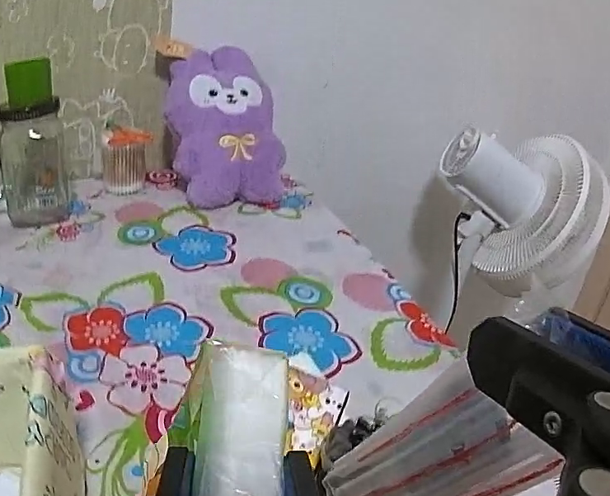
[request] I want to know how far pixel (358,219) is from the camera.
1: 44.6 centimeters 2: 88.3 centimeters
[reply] 2: 88.3 centimeters
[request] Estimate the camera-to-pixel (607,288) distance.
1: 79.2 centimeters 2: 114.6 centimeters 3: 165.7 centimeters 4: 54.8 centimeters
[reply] 2: 114.6 centimeters
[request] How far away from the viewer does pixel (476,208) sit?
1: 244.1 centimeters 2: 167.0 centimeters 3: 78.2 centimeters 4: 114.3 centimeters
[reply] 3: 78.2 centimeters
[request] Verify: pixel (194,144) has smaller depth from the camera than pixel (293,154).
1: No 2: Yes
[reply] 2: Yes
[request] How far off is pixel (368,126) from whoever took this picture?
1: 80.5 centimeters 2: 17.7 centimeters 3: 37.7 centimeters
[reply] 1: 80.5 centimeters
